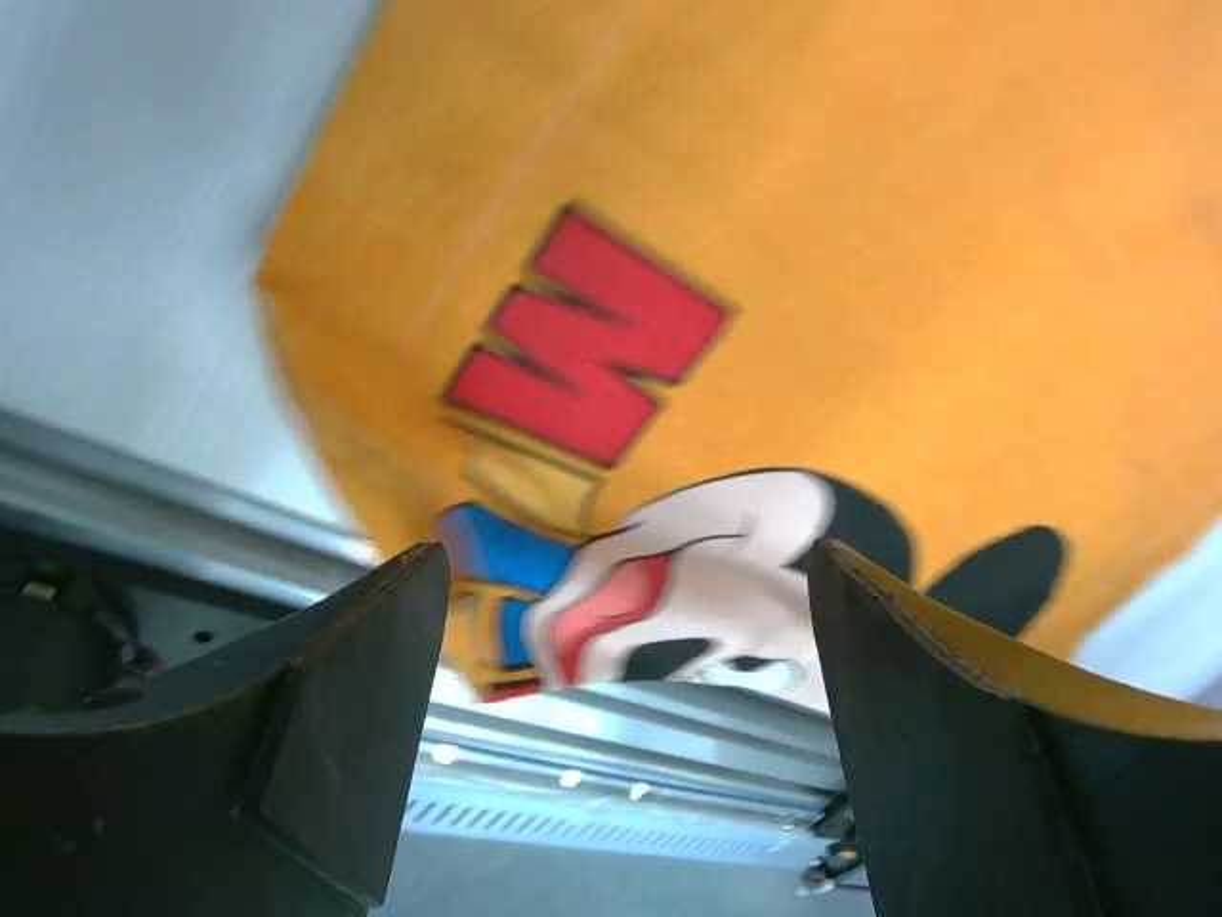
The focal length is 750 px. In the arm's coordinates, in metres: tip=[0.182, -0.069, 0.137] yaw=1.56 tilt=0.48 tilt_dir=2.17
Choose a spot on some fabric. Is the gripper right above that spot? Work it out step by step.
Fabric: at (659, 295)
Where the gripper would land: (488, 335)
Gap right in the image ≈ 0.058 m
Gap up in the image ≈ 0.005 m
Image right, in the arm's axes = (cos(yaw), sin(yaw)) = (cos(1.56), sin(1.56)) = (0.011, 1.000)
Image up, in the arm's axes = (-sin(yaw), cos(yaw)) = (-1.000, 0.011)
Move = gap right × image right + gap up × image up = 0.058 × (0.011, 1.000) + 0.005 × (-1.000, 0.011) = (-0.004, 0.058) m
New position = tip + move = (0.182, -0.069) + (-0.004, 0.058) = (0.178, -0.011) m
Distance to move = √((-0.004)² + 0.058²) = 0.058 m
Lined up (within 0.02 m)? 0.058 ≥ 0.02, so no
